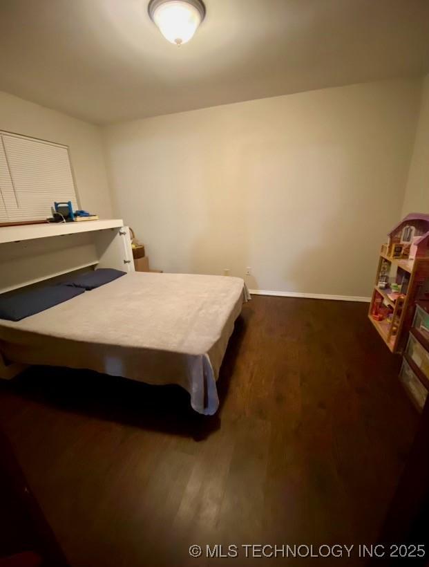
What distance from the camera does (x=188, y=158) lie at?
327 cm

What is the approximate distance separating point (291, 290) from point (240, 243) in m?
1.04

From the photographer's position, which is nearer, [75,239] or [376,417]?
[376,417]

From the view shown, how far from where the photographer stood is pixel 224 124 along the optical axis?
301 centimetres

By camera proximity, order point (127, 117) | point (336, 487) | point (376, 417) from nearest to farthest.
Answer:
point (336, 487) → point (376, 417) → point (127, 117)

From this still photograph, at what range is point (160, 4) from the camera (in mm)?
1369

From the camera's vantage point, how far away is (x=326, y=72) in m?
2.23

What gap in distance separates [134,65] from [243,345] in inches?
107

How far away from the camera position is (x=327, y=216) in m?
2.98

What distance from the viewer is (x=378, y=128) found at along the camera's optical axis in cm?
257

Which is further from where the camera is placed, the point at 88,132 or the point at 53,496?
the point at 88,132

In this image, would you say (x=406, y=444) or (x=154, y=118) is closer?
(x=406, y=444)

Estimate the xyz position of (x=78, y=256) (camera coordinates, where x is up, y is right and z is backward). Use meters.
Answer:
(0.35, -1.78, -2.97)

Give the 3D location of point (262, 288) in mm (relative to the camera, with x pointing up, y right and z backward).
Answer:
(-80, 736, -3514)

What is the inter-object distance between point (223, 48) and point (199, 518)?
3062mm

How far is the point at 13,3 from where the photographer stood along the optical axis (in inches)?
52.4

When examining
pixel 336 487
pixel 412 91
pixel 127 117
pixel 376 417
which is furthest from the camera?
pixel 127 117

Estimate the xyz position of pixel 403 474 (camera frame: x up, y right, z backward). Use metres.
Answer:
(-0.51, 0.50, -0.60)

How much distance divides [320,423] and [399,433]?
0.45m

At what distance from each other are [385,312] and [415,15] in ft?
7.56

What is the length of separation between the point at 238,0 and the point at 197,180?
1.99 m

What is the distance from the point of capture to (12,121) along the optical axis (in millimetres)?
2391

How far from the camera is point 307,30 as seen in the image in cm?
164
